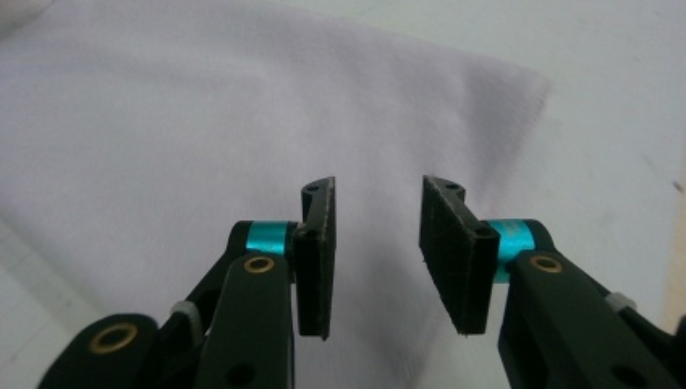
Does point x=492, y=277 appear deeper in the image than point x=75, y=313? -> no
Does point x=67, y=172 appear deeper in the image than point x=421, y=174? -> yes
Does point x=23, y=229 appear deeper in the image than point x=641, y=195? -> yes
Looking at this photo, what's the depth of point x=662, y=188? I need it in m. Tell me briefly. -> 0.150 m or so.
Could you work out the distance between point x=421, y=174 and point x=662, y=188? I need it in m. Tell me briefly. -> I'd say 0.101 m.
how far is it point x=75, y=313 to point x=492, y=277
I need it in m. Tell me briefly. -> Approximately 0.162 m.
